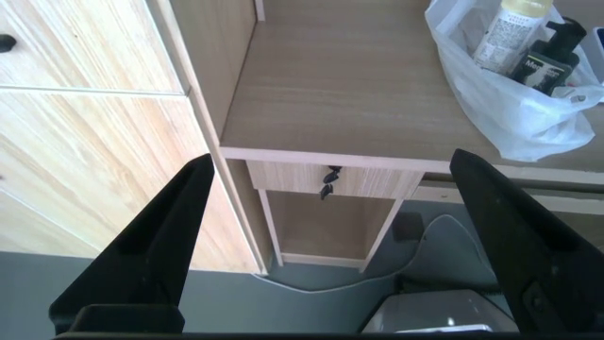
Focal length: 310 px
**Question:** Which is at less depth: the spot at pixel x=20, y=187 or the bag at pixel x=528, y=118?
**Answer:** The bag at pixel x=528, y=118.

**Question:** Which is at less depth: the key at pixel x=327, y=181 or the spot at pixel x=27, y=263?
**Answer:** The key at pixel x=327, y=181.

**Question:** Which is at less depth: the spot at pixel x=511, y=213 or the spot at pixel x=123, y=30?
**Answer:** The spot at pixel x=511, y=213.

